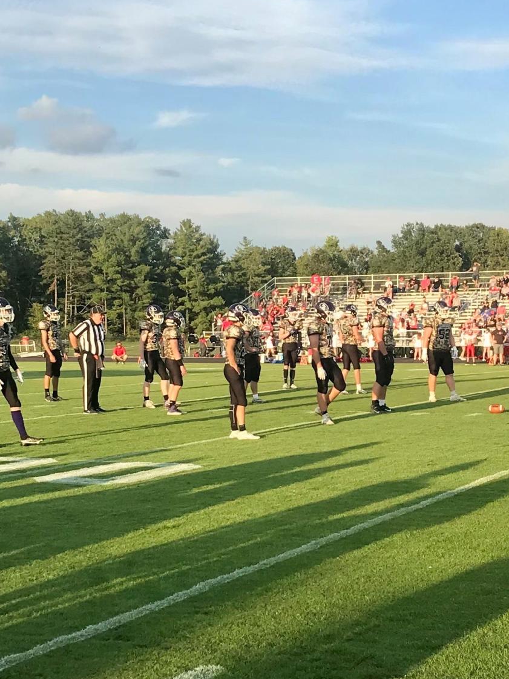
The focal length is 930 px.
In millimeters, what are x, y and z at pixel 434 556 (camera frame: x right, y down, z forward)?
(1146, 1384, 5934)

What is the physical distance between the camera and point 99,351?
1614 centimetres

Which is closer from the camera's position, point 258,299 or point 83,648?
point 83,648

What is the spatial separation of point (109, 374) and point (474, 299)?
2132 centimetres

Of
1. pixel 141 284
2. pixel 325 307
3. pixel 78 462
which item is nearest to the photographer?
pixel 78 462

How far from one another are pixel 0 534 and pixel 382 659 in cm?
358

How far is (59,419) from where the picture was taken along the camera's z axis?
14943 mm

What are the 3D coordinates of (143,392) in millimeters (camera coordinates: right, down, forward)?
(-2316, 1101, 19243)

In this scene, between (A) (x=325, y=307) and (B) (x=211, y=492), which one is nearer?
(B) (x=211, y=492)

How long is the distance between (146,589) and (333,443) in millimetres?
6281

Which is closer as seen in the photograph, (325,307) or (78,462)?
(78,462)

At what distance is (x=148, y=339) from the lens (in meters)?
17.6

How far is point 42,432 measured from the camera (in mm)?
13156

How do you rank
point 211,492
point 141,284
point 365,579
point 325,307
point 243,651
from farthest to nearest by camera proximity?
1. point 141,284
2. point 325,307
3. point 211,492
4. point 365,579
5. point 243,651

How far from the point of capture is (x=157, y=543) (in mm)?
6453

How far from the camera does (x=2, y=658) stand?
4.31m

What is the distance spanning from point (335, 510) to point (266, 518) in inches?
24.2

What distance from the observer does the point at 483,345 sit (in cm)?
3493

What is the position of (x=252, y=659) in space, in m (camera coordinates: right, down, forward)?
(-0.01, 1.46, 4.24)

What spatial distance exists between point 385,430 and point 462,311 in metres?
31.1

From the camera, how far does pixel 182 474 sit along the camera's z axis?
9257 millimetres

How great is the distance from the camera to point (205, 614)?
16.0 feet

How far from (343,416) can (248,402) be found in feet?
10.7
